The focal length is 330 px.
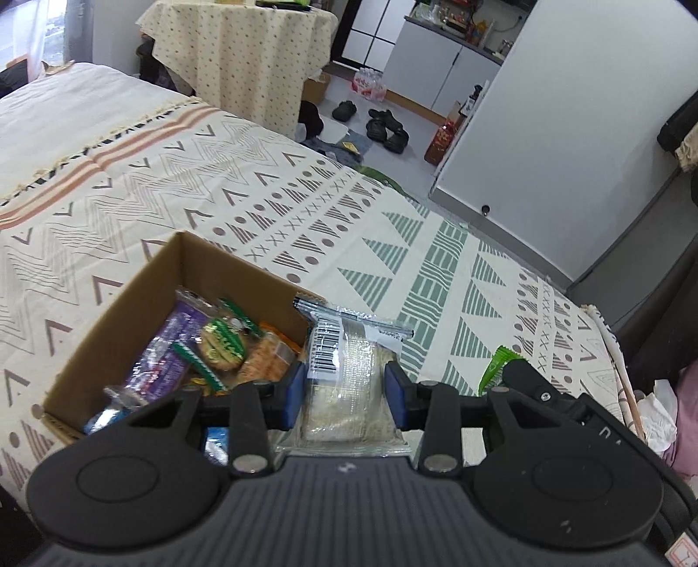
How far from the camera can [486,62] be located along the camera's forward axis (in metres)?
1.750

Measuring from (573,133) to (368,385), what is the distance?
146.4cm

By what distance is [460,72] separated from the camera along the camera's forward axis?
1891 millimetres

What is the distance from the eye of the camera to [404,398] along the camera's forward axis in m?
0.103

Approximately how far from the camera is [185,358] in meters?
0.249

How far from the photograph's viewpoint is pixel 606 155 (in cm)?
96.2

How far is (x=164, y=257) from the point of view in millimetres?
246

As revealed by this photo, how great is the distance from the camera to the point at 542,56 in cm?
87.4

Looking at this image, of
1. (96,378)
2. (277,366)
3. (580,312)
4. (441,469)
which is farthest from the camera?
(580,312)

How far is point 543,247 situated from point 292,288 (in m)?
1.537

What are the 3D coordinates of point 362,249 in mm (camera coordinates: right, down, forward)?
(24, -60, 466)

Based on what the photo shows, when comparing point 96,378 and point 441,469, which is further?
point 96,378

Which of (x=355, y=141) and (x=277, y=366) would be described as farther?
(x=355, y=141)

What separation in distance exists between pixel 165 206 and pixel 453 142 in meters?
1.516

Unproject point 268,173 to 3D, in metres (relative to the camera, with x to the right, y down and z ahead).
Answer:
(-0.133, -0.202, 0.523)

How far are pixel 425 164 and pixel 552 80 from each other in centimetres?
88.5

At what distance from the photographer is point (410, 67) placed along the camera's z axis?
2029 millimetres

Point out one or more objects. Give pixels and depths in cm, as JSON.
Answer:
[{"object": "patterned bedspread", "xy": [393, 244], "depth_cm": 49.1}, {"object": "white wall panel", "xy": [545, 144], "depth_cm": 110.4}, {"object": "barcode label", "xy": [325, 352], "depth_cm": 14.5}, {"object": "open cardboard box", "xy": [109, 332], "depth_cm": 19.7}, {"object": "floor", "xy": [407, 164], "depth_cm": 162.8}]
